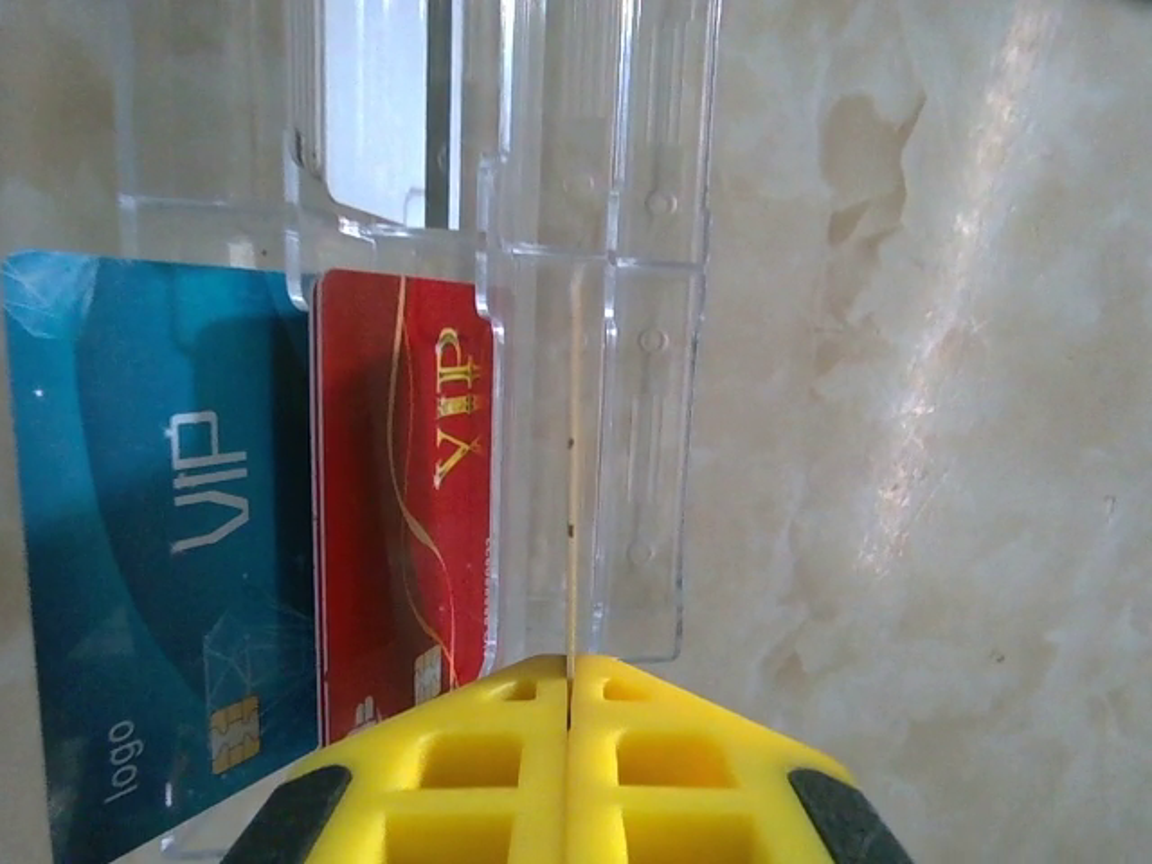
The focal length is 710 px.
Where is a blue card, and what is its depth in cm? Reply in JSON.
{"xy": [162, 373], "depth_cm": 9.7}
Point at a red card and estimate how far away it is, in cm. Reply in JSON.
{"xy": [402, 346], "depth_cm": 11.9}
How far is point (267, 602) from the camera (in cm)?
11.6
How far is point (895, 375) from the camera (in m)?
0.20
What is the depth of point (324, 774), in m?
0.06
